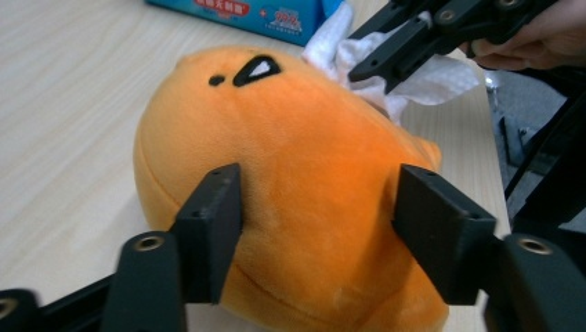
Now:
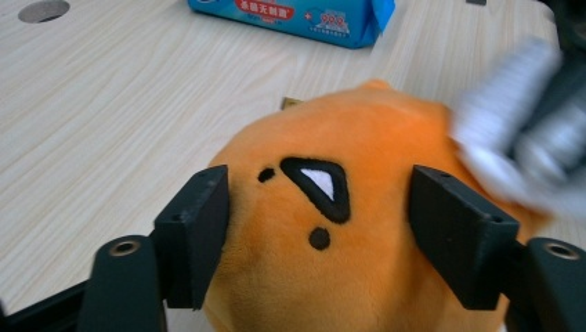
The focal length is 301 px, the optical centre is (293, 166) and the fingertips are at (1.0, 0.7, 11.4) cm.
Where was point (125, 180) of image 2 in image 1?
[71, 163]
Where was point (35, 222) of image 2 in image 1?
out of view
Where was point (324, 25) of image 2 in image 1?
[278, 22]
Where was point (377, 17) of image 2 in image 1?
[327, 16]
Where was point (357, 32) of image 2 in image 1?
[309, 31]
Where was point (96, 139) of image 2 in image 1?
[37, 121]
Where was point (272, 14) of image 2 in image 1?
[228, 9]
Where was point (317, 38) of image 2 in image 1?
[271, 35]
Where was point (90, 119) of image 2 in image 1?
[30, 102]
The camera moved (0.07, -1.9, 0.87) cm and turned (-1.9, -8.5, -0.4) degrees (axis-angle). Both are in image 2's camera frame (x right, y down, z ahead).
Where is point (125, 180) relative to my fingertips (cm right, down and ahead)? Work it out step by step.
Same point in image 1: (71, 163)
Lens distortion: small
Without the rotation = (71, 163) rotated by (1.9, 8.5, 0.4) degrees = (133, 152)
Disparity in y = 152 - 180 = -28 px
Pixels from centre = 152 - 166 = -14 px
Depth = (focal length * move down - pixels from centre * move ahead) / disparity = (301 * (-1.9) - (-14) * 0.87) / (-28) = (-571.9 - (-12.18)) / (-28) = -559.72 / (-28) = 20.0 cm
Right of the camera ~ -11.3 cm
Down from the camera ~ 1.0 cm
Offset = (right, down, depth) - fingertips = (-11.3, 1.0, 20.0) - (1.0, 0.7, 11.4) = (-12.3, 0.3, 8.6) cm
Between the fingers? no
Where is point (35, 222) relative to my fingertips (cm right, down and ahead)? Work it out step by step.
Same point in image 1: out of view, so can't triangulate
Depth ~ 18.5 cm
Right of the camera ~ -16.0 cm
Down from the camera ~ 3.5 cm
Offset = (right, down, depth) - fingertips = (-16.0, 3.5, 18.5) - (1.0, 0.7, 11.4) = (-17.0, 2.8, 7.1) cm
Between the fingers? no
